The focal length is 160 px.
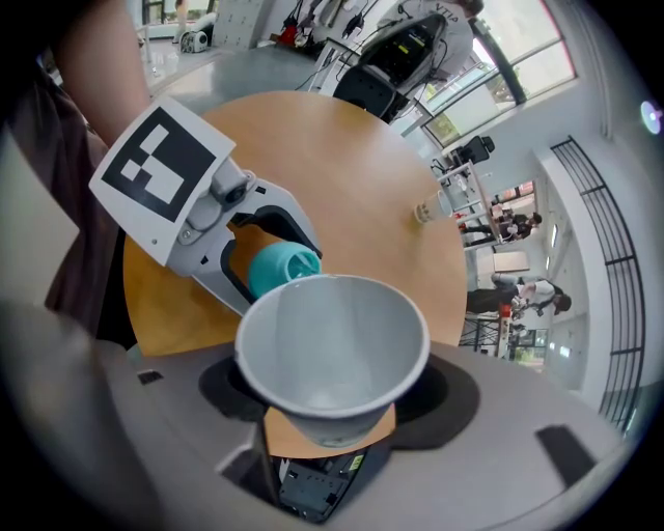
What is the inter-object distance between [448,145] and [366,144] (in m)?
4.577

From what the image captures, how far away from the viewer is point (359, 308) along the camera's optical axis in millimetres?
102

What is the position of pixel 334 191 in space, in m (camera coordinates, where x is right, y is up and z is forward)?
(0.001, 0.135, 0.297)

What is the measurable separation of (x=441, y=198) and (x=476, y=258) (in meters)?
4.143

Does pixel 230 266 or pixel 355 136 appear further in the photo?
pixel 355 136

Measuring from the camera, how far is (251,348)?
7.3cm

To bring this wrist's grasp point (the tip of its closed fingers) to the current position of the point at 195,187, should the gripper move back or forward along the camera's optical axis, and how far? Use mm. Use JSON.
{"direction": "back", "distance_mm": 35}

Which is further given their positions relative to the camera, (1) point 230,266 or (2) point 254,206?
(1) point 230,266

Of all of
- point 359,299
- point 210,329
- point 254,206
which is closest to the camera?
point 359,299

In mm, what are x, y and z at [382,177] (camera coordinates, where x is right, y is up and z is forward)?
(128, 216, 378)

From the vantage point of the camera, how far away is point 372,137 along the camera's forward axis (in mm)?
403

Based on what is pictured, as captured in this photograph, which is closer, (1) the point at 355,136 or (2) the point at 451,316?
(1) the point at 355,136

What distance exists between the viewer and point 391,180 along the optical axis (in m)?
0.395

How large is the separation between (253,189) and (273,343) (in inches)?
4.87

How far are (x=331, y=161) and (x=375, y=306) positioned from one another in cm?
32.3

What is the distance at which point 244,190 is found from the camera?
0.101 meters

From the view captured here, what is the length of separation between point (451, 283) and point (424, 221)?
0.840 feet

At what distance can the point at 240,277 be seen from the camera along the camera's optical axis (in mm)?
197

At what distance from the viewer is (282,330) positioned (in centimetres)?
9.4

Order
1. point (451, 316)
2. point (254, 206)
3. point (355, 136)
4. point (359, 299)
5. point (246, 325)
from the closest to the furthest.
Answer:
point (246, 325)
point (359, 299)
point (254, 206)
point (355, 136)
point (451, 316)

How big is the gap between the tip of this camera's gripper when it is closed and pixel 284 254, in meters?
0.066

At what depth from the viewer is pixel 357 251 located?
0.297 meters

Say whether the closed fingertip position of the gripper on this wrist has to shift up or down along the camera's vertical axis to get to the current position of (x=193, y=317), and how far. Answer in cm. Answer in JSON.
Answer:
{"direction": "down", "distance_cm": 2.6}

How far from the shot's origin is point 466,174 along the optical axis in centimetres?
216.3

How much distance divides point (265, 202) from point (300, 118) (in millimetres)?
321

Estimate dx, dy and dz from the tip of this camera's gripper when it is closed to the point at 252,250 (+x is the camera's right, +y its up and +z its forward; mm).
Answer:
(-111, 66, 105)

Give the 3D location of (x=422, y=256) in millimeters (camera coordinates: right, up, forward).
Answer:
(247, 7, 401)
